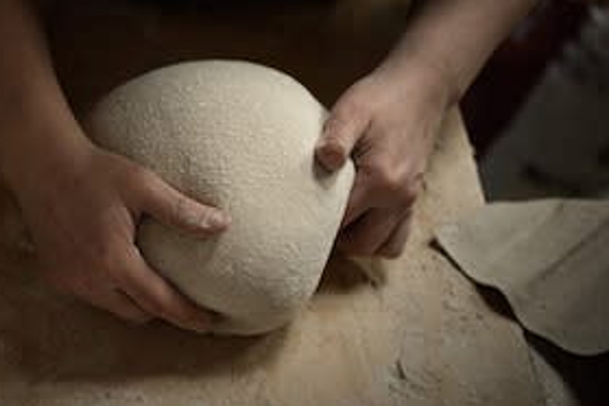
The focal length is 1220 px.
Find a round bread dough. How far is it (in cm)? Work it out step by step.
Position in the image: (236, 175)
Opposite edges: (175, 66), (293, 315)
Size in pixels = sqrt((293 - 175)^2 + (315 - 66)^2) = 276 px
Physical size ≈ 22.0 cm
Depth = focal length * physical size / size in pixels = 1220 * 22.0 / 276 = 97.2 cm
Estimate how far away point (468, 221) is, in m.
1.118
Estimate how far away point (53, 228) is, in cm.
100.6
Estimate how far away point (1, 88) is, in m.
1.044
